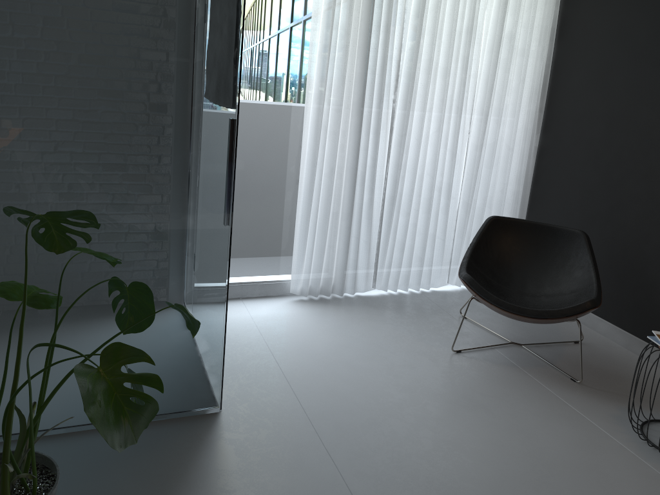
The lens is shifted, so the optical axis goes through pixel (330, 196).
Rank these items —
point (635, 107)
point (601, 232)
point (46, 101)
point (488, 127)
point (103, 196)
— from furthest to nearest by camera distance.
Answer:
1. point (488, 127)
2. point (601, 232)
3. point (635, 107)
4. point (103, 196)
5. point (46, 101)

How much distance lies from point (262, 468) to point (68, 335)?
90 cm

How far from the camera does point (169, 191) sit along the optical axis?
2.19 meters

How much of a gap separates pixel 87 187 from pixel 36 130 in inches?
10.2

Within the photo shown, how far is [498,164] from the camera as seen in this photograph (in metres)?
4.11

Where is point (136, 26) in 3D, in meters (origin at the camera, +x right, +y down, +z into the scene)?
(-0.68, -0.60, 2.01)

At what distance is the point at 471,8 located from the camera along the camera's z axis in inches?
147

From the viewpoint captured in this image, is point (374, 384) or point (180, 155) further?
point (374, 384)

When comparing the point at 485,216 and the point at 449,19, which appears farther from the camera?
the point at 485,216

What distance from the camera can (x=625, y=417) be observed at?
108 inches

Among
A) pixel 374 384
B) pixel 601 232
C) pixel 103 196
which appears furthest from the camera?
pixel 601 232

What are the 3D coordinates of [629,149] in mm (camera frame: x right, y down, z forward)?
(1836, -291, 3491)

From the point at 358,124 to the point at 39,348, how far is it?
2203mm

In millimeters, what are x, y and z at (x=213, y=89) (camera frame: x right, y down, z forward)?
(-444, -405, 2160)

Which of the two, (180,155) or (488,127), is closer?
(180,155)

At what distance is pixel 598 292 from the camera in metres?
3.13

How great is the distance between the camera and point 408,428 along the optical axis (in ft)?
8.18

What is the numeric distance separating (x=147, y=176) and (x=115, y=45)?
1.58 feet

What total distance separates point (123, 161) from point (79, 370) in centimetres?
105

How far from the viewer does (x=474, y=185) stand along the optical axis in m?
4.03

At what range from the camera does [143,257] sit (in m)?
2.21

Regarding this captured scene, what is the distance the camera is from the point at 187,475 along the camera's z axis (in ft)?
6.84

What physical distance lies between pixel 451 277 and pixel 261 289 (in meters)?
1.43
